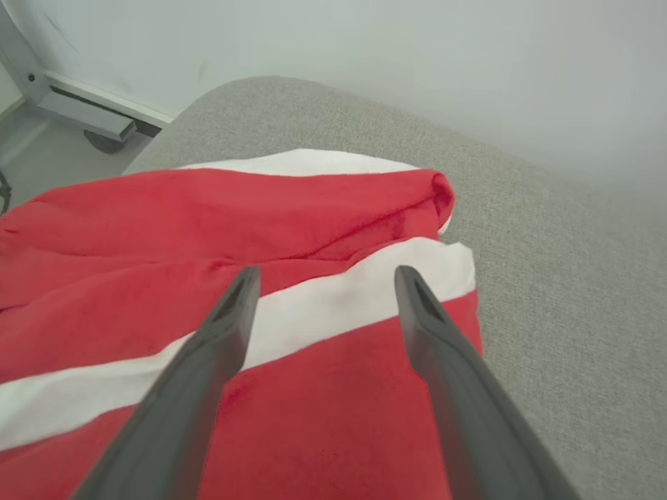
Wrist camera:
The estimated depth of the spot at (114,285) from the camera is 125 mm.
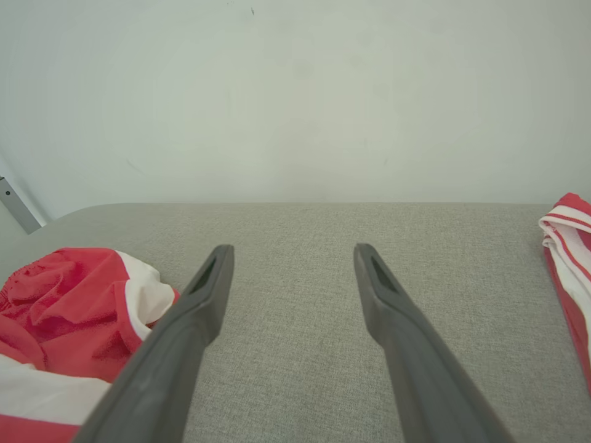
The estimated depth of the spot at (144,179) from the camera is 700 mm.
